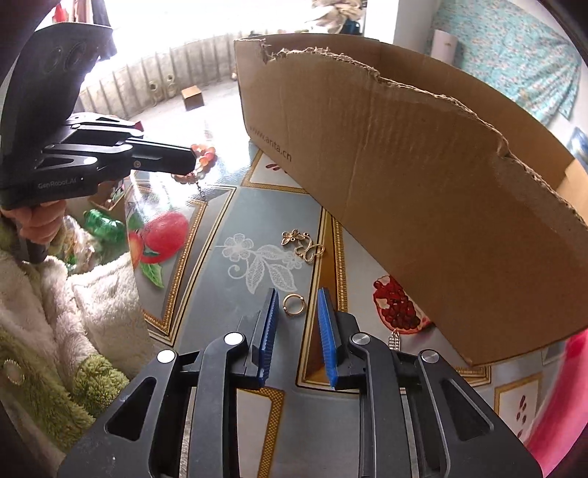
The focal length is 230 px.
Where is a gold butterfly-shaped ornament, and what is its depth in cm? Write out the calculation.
Pixel: (303, 245)
Edges: (284, 232), (320, 257)
Size in the image = sqrt((320 - 284)^2 + (257 - 232)^2) = 44 px
True size ≈ 3.0 cm
Depth = focal length * true size / size in the image = 230 * 3.0 / 44 = 15.7 cm
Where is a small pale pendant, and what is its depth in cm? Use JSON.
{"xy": [394, 340], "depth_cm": 11.3}
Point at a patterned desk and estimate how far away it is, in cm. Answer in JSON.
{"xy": [221, 221], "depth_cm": 16.1}
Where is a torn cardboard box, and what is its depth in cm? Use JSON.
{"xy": [404, 177], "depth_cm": 8.8}
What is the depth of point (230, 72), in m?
1.795
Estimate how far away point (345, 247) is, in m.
0.149
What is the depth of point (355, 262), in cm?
14.3
